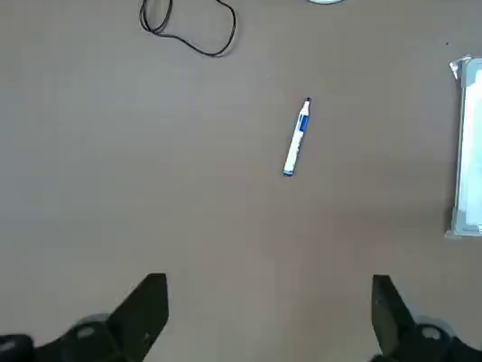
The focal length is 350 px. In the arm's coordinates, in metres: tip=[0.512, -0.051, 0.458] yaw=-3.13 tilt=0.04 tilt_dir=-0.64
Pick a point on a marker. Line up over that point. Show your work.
Marker: at (296, 138)
Going straight down, the gripper lands at: (298, 168)
Offset right in the picture ≈ -0.002 m
Offset up in the picture ≈ 0.052 m
Picture right, in the arm's axes = (cos(yaw), sin(yaw)) = (cos(-3.13), sin(-3.13)) = (-1.000, -0.012)
Picture up, in the arm's axes = (-sin(yaw), cos(yaw)) = (0.012, -1.000)
Move = offset right · picture right + offset up · picture up = -0.002 · (-1.000, -0.012) + 0.052 · (0.012, -1.000) = (0.003, -0.052) m
New position = tip + move = (0.512, -0.051) + (0.003, -0.052) = (0.515, -0.103) m
Distance to move = √(0.003² + (-0.052)²) = 0.052 m
Lined up to begin with (within 0.02 m)? 0.052 ≥ 0.02, so no
